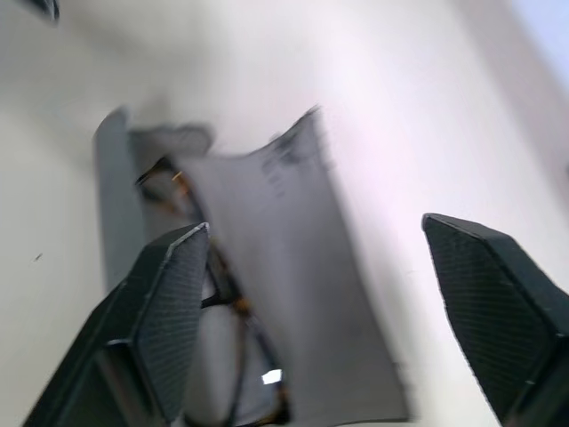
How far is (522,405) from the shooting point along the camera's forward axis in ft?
0.204

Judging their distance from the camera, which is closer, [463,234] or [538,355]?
[538,355]

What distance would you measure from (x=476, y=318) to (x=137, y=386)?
6.9cm

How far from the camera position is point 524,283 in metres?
0.063

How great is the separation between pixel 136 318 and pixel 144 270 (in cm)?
1.1

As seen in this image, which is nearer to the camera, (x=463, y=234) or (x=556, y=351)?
(x=556, y=351)

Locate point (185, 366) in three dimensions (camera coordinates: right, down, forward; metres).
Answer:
(-0.021, 0.033, 0.076)

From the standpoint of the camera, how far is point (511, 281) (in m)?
0.064

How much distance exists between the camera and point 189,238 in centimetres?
8.7

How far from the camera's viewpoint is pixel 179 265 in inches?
3.03

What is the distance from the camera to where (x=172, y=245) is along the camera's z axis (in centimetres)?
7.6

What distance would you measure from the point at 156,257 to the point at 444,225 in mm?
70

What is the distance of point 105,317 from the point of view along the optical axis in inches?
2.37

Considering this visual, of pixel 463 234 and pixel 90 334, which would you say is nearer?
pixel 90 334

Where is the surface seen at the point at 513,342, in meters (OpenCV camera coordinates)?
(0.043, 0.024, 0.063)

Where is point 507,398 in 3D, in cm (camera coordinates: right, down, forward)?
(4.3, 3.5, 6.5)

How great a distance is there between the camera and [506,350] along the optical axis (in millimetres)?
65

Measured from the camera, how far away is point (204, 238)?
0.322 ft

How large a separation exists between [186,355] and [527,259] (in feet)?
0.239
